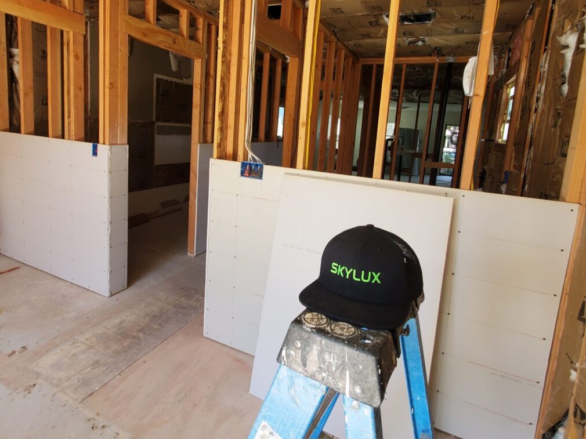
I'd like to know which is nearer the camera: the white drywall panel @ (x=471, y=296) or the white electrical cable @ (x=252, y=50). the white drywall panel
